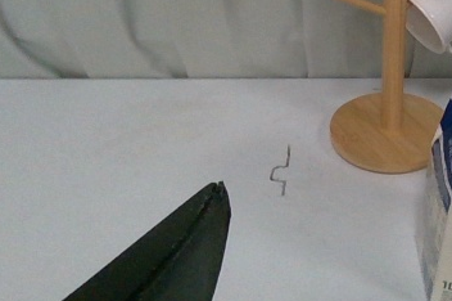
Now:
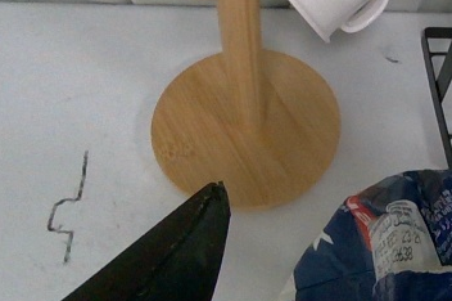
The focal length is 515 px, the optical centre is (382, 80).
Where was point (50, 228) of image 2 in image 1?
[272, 179]
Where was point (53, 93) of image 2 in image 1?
[265, 119]
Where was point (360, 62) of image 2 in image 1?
out of view
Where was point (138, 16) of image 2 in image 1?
[312, 82]
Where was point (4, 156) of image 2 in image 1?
[241, 147]
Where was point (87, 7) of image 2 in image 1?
[281, 79]
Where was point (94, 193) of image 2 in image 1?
[296, 163]
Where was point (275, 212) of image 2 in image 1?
[413, 175]
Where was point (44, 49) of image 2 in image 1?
[257, 99]
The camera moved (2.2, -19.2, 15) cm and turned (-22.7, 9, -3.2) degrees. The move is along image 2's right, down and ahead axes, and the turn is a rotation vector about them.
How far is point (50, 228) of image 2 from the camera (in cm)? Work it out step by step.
Same point in image 1: (272, 179)
Lens distortion: small
Corrected for the turn = (272, 179) rotated by (22.7, -9, 3.2) degrees = (182, -37)
Shift in y = -37 − 228 = -265 px
Pixels from centre = -37 − 80 = -117 px
Depth = (focal length × move down − pixels from centre × move ahead) / shift = (515 × (-19.2) − (-117) × 15) / (-265) = (-9888 − (-1755)) / (-265) = -8133 / (-265) = 30.7 cm
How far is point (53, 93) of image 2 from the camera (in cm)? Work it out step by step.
Same point in image 1: (265, 119)
Lens distortion: small
Corrected for the turn = (265, 119) rotated by (22.7, -9, 3.2) degrees = (170, -105)
Shift in y = -105 − 93 = -198 px
Pixels from centre = -105 − 80 = -185 px
Depth = (focal length × move down − pixels from centre × move ahead) / shift = (515 × (-19.2) − (-185) × 15) / (-198) = (-9888 − (-2775)) / (-198) = -7113 / (-198) = 35.9 cm
